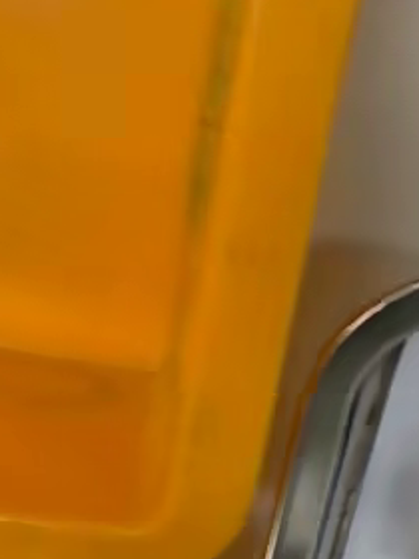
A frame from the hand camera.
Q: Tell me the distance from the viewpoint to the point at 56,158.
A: 197 mm
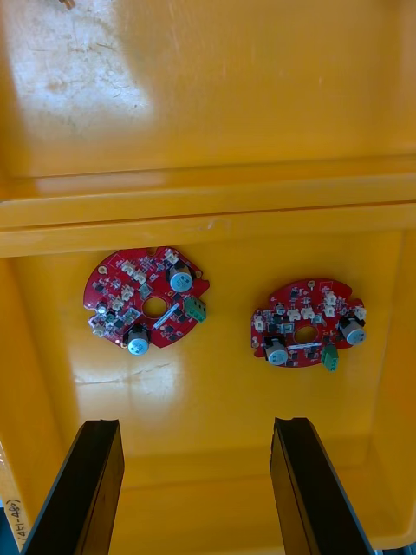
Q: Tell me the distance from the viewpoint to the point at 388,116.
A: 232 mm
